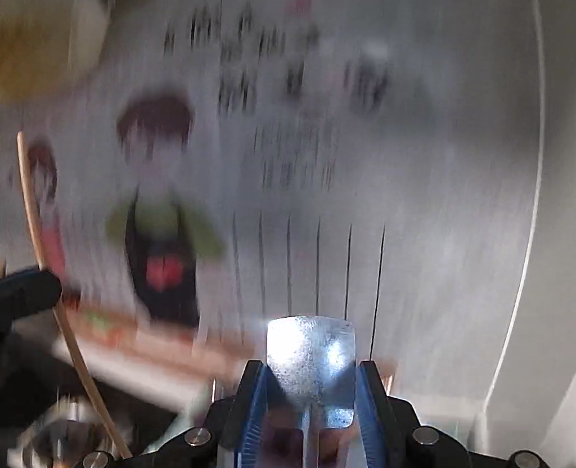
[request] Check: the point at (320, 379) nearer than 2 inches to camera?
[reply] no
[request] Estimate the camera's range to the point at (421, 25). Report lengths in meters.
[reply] 0.328 meters
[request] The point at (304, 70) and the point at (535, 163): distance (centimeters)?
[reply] 29.5 centimeters
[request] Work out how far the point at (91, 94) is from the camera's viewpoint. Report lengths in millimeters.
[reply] 530 millimeters
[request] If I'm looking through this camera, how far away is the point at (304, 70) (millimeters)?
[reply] 394 millimeters
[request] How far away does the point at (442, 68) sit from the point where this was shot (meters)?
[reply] 0.335 meters
